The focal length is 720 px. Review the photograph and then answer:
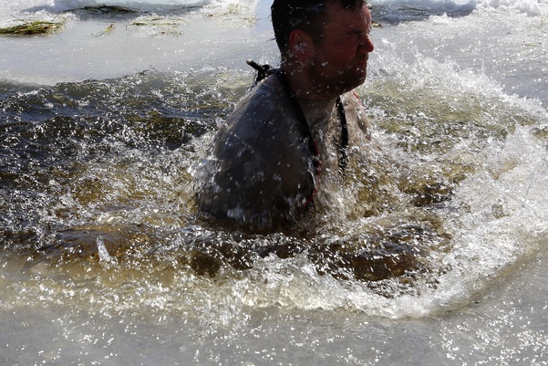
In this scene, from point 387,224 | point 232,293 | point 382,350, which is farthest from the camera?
point 387,224

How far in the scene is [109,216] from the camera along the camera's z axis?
2.81 metres

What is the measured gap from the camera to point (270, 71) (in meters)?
2.63

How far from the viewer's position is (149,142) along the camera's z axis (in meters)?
3.59

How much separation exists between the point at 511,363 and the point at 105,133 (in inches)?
99.8

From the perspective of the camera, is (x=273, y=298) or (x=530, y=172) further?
(x=530, y=172)

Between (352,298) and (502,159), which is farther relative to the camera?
(502,159)

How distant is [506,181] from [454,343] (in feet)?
4.37

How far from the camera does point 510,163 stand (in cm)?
314

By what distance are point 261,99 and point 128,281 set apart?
2.56ft

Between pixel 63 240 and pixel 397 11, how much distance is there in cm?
439

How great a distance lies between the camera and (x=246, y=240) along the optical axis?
241cm

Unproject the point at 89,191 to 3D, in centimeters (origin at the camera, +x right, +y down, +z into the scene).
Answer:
(-79, 3, 310)

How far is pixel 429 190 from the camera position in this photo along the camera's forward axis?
2.89 meters

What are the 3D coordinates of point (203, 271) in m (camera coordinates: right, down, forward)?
(-0.22, 0.27, 2.26)

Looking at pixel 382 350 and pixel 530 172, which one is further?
pixel 530 172

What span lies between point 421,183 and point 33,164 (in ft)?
5.76

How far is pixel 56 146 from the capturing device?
11.6ft

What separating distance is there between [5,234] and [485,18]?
4372mm

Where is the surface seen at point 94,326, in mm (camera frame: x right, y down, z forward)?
(-471, 375, 1911)

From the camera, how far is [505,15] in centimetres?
581

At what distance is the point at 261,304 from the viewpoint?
2.02 metres

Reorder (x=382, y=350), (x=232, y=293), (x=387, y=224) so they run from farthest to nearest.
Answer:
1. (x=387, y=224)
2. (x=232, y=293)
3. (x=382, y=350)
